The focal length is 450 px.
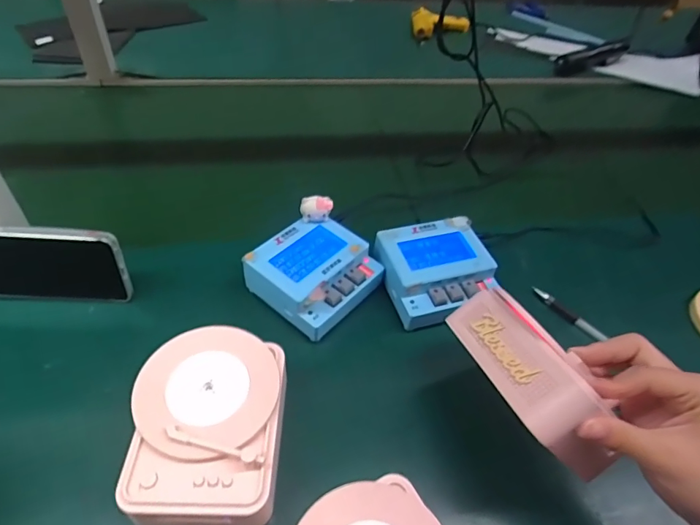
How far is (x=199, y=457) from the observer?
0.967ft

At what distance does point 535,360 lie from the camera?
0.291 metres

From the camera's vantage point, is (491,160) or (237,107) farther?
(237,107)

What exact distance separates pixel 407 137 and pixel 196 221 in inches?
18.54

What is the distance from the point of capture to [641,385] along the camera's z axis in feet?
0.884

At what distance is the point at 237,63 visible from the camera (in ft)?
3.216

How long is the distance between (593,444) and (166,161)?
84.5cm

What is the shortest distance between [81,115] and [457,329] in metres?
0.798

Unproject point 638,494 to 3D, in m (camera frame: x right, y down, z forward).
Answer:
(0.217, 0.174, 0.337)

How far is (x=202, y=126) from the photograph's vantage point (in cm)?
88.1

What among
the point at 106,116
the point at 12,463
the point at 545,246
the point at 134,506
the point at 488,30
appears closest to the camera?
the point at 134,506

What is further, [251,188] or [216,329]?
[251,188]

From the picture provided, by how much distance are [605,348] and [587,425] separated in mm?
67

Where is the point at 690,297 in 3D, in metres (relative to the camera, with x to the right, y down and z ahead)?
(0.367, 0.038, 0.484)

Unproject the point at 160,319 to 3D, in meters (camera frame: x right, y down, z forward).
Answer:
(-0.193, 0.058, 0.456)

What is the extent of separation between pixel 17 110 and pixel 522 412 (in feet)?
2.940

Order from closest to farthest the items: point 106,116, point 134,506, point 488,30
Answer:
point 134,506
point 106,116
point 488,30

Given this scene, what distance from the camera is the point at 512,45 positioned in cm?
99.9

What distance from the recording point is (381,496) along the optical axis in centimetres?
28.8

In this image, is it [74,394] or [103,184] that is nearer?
[74,394]

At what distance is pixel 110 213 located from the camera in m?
0.877

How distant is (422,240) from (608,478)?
0.835ft

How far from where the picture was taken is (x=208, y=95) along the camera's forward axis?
0.856 metres
